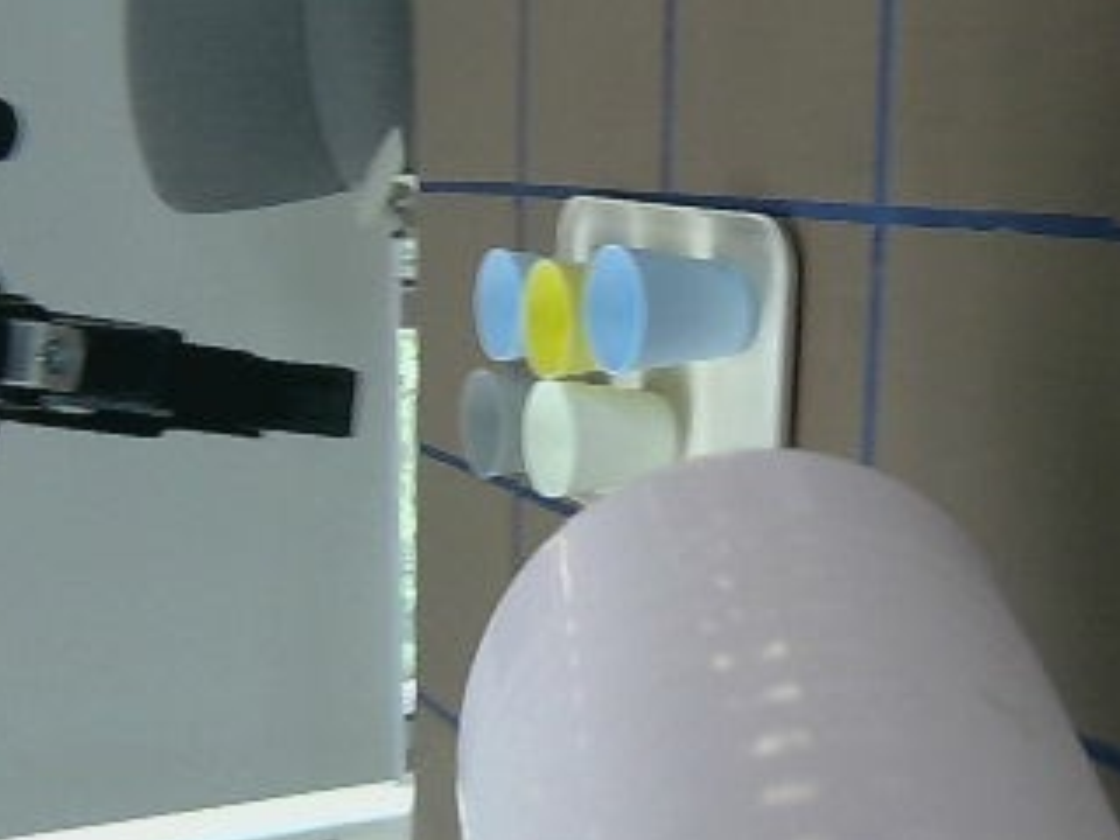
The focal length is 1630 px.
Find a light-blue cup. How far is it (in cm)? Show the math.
Location: (656, 309)
Edges: (586, 309), (757, 309)
Size in the image = 757 - 586 = 171 px
Physical size ~ 10.6 cm
Depth = focal length * physical size / size in the image = 1630 * 10.6 / 171 = 101.0 cm
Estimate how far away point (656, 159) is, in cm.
108.7
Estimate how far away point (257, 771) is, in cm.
242.5
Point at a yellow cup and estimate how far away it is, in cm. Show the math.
Location: (554, 337)
Edges: (548, 259), (561, 374)
Size in the image = sqrt((561 - 548)**2 + (374 - 259)**2) = 116 px
Physical size ~ 7.4 cm
Depth = focal length * physical size / size in the image = 1630 * 7.4 / 116 = 104.0 cm
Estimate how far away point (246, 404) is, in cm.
50.2
